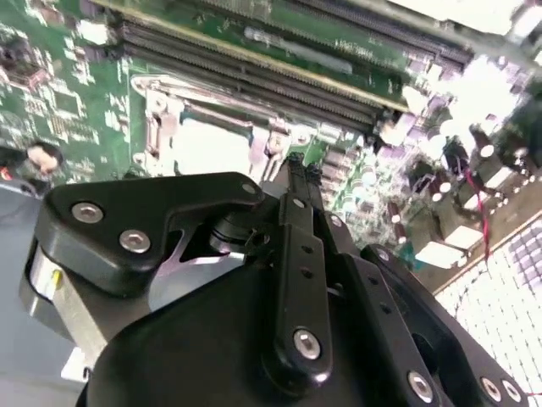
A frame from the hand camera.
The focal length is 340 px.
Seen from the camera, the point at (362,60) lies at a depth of 15.6 centimetres.
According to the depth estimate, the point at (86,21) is 14.7 centimetres from the camera.
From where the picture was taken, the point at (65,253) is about 6.8 centimetres away.
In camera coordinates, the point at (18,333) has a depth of 19.5 centimetres.
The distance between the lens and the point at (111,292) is 7.0 centimetres.
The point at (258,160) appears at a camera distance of 20.0 centimetres.
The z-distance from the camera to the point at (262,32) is 14.4 centimetres.
